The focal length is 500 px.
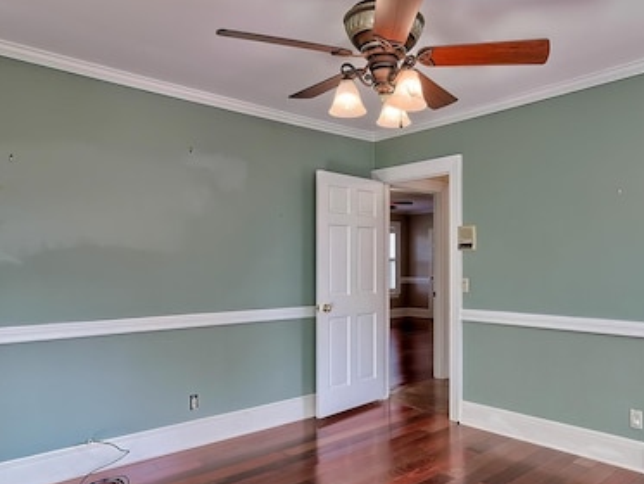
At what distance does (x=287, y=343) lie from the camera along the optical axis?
13.8ft

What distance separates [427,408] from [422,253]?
6769 millimetres

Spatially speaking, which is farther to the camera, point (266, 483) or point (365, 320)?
point (365, 320)

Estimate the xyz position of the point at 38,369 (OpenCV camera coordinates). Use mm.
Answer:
(-1682, 774, 3184)

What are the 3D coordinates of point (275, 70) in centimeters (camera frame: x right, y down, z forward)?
(-28, -109, 332)

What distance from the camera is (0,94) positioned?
3161 mm

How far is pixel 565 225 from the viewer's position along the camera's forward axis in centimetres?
339

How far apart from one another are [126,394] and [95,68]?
2.13 meters

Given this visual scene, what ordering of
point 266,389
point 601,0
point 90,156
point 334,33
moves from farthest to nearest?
point 266,389 → point 90,156 → point 334,33 → point 601,0

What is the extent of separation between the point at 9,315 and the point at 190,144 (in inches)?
62.9

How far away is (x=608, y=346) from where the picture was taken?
3103mm

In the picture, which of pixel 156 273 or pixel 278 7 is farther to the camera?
pixel 156 273

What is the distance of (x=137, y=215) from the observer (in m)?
3.58

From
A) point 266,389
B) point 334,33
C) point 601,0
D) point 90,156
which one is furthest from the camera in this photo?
point 266,389

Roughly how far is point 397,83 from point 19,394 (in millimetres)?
2793

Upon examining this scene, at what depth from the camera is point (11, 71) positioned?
10.5 ft

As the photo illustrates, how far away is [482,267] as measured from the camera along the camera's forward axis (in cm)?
389

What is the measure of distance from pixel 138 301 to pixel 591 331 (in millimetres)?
3098

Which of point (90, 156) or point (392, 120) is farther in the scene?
point (90, 156)

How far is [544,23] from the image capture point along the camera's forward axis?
2542 mm

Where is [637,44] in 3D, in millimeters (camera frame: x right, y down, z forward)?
(1820, -1135, 2739)

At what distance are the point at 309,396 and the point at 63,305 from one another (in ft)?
6.61

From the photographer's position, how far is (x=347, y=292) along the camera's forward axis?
4448 millimetres
